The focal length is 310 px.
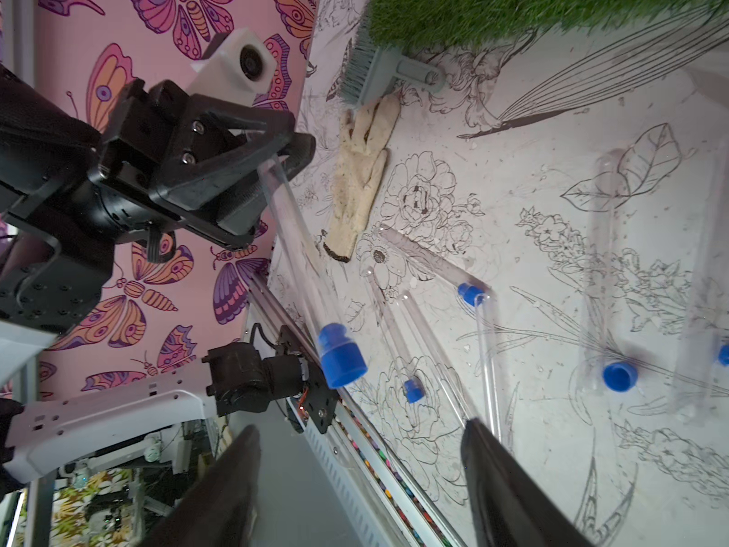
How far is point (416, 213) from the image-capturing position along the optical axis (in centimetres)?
34.7

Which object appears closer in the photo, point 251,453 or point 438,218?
point 251,453

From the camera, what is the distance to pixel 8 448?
0.995 feet

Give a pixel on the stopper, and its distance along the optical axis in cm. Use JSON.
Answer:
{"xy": [342, 354], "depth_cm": 11.6}

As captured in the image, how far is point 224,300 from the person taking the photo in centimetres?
74.1

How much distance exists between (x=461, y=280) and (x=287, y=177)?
0.19 metres

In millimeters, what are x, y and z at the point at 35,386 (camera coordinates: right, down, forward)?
(-618, 198, 575)

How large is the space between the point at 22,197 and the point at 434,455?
0.39 metres

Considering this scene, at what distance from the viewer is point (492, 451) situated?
0.264ft

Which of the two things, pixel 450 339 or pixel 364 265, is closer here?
pixel 450 339

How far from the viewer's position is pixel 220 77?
21.3 centimetres

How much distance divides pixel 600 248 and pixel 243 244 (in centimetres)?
25.2

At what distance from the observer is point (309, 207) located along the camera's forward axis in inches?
21.33

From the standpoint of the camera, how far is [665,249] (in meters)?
0.19

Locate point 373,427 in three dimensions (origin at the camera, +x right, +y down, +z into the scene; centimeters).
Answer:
(1.1, 18.2, 39.3)

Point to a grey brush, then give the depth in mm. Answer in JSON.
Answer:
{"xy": [377, 71], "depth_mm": 395}

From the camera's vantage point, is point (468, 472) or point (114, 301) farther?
point (114, 301)

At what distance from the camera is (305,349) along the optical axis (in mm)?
527

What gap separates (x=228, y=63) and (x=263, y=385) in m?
0.38
